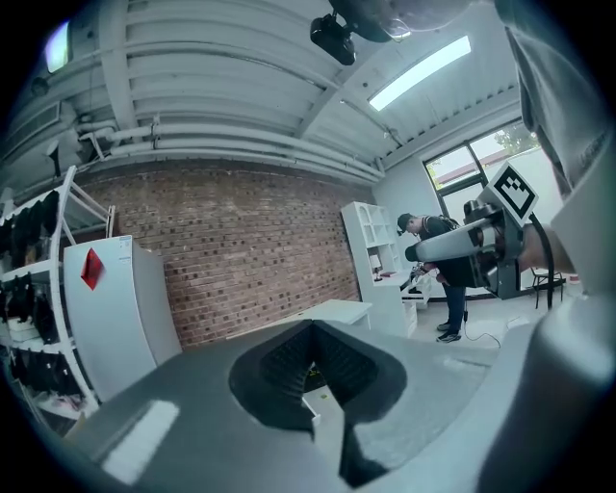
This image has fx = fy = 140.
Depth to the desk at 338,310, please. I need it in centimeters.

About 127.9 cm

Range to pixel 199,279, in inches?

About 40.6 in

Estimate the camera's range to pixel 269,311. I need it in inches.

About 50.6 in

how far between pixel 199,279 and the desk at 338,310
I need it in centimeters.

About 125.8 cm

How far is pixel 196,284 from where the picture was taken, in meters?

About 1.008 m

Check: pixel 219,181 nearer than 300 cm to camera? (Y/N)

Y

